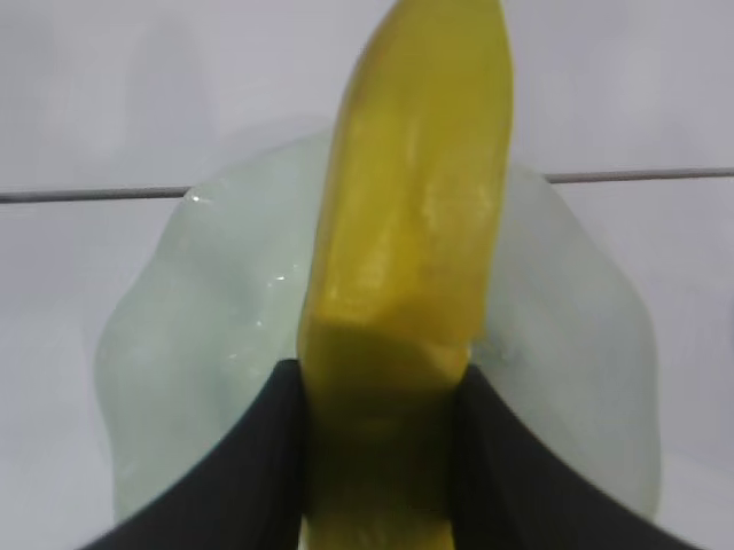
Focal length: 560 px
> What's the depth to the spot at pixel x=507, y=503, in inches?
Approximately 2.8 in.
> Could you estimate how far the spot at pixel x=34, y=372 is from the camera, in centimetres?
26.5 cm, roughly.
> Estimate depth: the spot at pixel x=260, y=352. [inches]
Looks like 10.4 in.
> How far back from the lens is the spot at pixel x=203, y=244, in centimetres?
About 27.3 cm from the camera.
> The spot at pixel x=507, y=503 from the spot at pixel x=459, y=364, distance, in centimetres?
Close to 3.7 cm.
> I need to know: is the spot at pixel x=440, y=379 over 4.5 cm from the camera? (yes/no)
Yes
